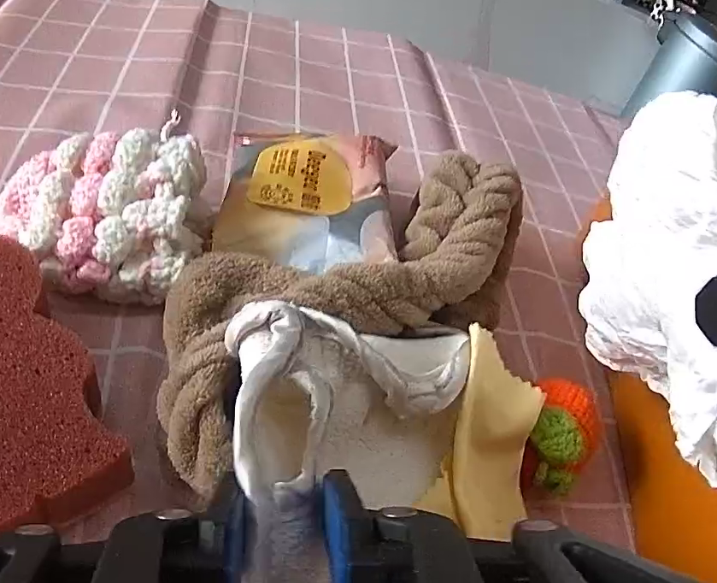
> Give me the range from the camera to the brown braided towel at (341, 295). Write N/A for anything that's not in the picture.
21.2 centimeters.
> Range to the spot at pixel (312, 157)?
30.1 centimeters.
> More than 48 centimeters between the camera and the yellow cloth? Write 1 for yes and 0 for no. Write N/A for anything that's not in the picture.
0
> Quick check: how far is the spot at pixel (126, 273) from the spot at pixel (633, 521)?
24.3 centimeters.
